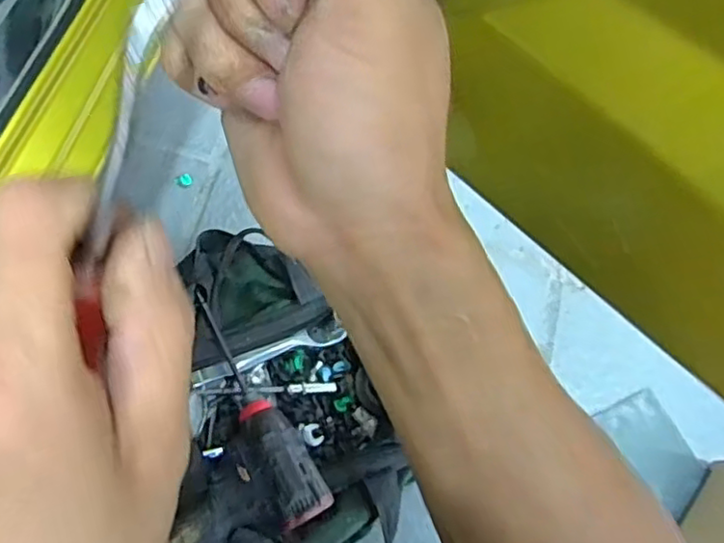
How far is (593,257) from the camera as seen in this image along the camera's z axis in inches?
11.95

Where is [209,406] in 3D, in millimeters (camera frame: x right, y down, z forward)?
(-159, 139, 653)

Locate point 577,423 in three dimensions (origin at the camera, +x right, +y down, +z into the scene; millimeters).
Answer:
(78, 57, 270)

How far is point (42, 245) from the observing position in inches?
5.19

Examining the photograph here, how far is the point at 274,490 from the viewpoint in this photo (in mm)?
597

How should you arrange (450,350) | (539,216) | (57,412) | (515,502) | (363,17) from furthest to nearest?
(539,216)
(515,502)
(450,350)
(363,17)
(57,412)

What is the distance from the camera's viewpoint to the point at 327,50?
0.164 m

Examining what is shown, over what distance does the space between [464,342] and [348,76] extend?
10.0cm

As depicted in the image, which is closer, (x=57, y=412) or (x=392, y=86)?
(x=57, y=412)

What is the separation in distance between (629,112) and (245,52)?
137 millimetres

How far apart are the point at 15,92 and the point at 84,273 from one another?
0.818 feet

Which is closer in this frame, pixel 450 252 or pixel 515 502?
pixel 450 252

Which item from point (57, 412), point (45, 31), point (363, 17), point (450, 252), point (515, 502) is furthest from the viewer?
point (45, 31)

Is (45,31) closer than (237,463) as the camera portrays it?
Yes

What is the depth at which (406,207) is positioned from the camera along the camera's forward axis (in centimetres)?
18.7

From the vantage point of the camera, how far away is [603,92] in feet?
0.801

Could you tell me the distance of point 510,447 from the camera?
249 millimetres

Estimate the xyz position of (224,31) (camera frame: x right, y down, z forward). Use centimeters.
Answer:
(-4.1, -7.0, 18.1)

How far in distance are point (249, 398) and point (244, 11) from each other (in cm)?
51.1

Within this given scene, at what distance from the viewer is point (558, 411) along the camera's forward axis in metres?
0.260

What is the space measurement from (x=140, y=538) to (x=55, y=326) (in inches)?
2.25

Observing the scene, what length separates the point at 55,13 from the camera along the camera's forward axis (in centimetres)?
36.2
